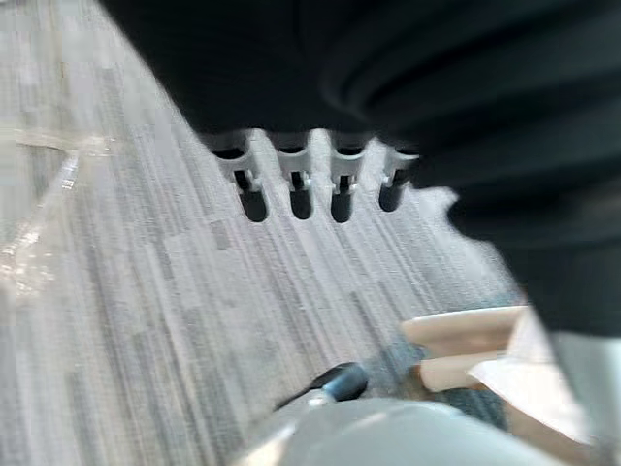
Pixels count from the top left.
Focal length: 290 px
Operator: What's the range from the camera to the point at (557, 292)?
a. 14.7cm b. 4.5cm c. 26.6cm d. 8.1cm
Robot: d.
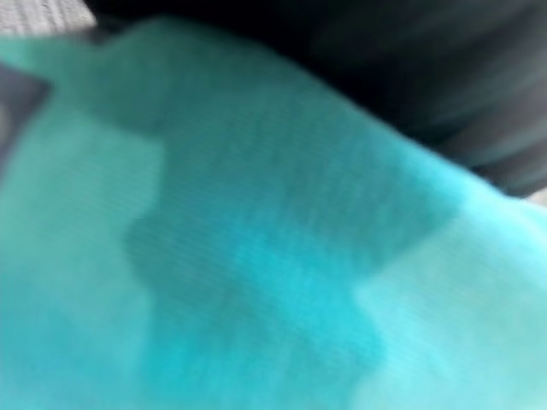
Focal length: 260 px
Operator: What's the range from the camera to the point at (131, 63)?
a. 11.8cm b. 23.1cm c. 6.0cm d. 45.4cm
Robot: c.
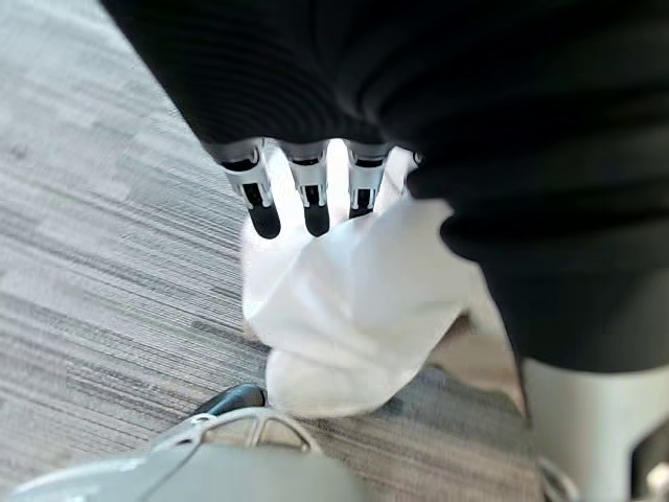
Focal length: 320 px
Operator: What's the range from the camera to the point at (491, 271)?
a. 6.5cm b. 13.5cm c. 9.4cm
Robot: a.
